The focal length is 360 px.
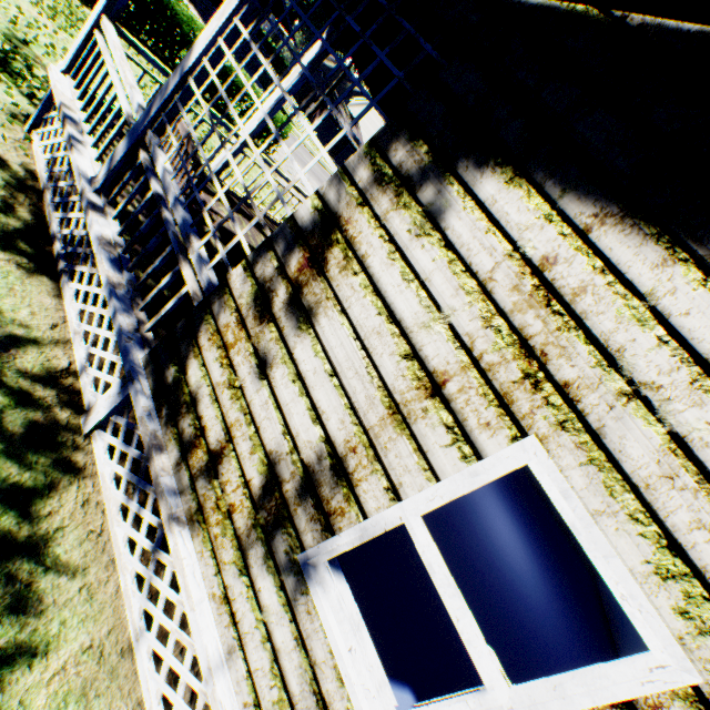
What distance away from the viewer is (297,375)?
2.42 meters

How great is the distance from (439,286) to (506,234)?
1.42 feet

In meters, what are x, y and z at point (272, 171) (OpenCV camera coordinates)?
(-0.67, -1.49, 2.88)

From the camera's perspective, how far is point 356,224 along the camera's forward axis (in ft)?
7.70

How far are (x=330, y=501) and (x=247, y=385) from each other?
3.37 ft

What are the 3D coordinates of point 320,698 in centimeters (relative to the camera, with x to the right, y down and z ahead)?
(-20, 199, 205)

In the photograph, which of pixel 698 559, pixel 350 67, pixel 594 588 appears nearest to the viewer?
pixel 698 559

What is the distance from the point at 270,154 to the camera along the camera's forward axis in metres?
17.4

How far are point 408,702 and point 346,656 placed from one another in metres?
2.42

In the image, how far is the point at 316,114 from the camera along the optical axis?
4575 centimetres

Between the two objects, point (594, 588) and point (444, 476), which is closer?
point (444, 476)

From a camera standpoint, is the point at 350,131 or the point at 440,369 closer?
the point at 440,369

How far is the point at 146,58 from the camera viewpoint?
527 centimetres

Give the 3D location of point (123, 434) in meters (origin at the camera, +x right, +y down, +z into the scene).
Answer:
(-2.22, 0.76, 3.41)

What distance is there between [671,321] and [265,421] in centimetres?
230

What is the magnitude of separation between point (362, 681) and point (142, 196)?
5.85m

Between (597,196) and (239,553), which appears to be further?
(239,553)

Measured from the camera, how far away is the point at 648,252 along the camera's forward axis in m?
1.60

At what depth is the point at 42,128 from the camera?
528 cm

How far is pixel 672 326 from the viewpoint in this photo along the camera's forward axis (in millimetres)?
1525

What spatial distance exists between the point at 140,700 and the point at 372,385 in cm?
314

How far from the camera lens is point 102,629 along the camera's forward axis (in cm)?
284

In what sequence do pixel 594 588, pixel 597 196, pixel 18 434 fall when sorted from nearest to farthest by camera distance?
1. pixel 597 196
2. pixel 18 434
3. pixel 594 588
